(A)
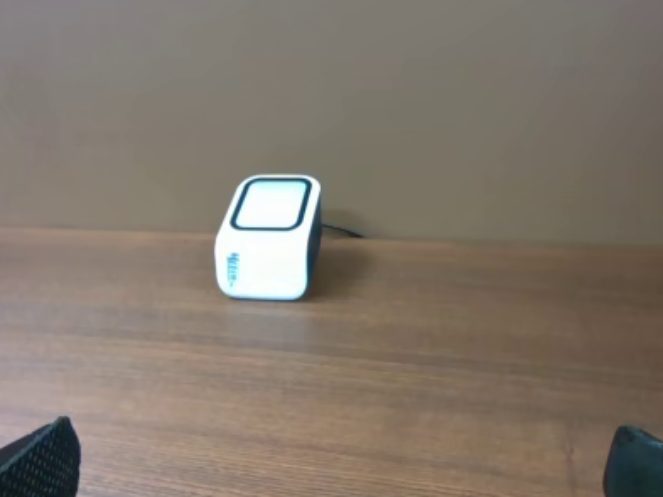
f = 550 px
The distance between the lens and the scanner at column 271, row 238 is twenty inches.
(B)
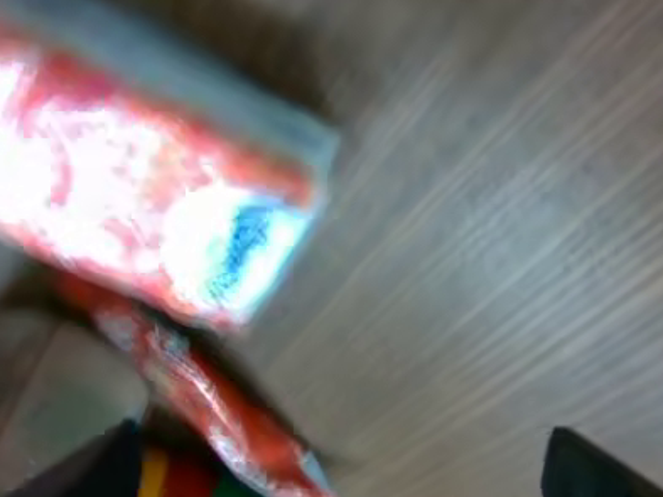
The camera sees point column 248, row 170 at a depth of four inches.
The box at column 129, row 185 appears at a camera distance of four inches.
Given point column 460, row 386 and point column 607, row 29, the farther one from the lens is point column 460, row 386.
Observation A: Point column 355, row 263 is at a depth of twenty-three inches.
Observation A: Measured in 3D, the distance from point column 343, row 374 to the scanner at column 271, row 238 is six inches.
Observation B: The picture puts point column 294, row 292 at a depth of seven inches.
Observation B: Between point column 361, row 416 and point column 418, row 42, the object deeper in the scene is point column 361, row 416.
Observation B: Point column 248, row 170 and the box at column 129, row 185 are one inch apart.
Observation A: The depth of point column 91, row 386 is seventeen inches.
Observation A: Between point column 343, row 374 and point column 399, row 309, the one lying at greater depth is point column 399, row 309.
